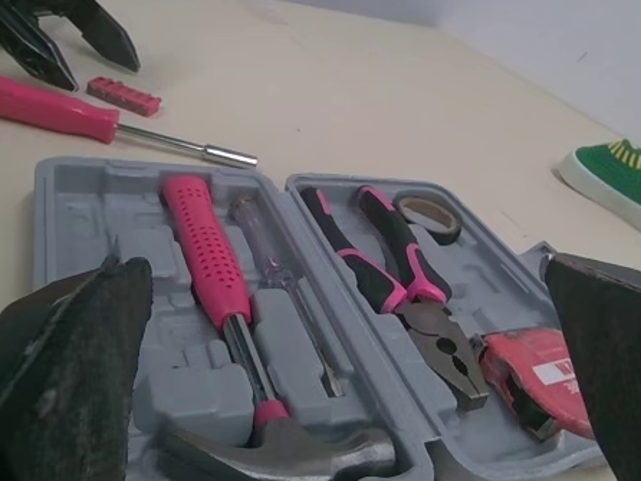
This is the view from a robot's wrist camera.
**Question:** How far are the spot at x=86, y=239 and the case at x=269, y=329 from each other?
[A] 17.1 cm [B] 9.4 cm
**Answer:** [B] 9.4 cm

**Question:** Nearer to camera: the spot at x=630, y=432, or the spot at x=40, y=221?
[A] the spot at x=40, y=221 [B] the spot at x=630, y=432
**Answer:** [B] the spot at x=630, y=432

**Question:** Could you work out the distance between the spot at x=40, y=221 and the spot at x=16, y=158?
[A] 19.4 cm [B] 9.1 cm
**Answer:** [B] 9.1 cm

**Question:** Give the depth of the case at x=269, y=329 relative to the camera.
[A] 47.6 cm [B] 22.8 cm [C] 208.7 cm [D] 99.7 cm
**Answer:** [B] 22.8 cm

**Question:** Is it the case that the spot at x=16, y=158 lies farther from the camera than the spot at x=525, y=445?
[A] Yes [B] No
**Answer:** [A] Yes

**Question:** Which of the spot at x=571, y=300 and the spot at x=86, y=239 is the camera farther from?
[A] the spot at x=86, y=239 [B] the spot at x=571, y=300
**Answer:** [A] the spot at x=86, y=239

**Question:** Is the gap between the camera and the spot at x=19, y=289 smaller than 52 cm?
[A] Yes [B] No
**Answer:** [A] Yes

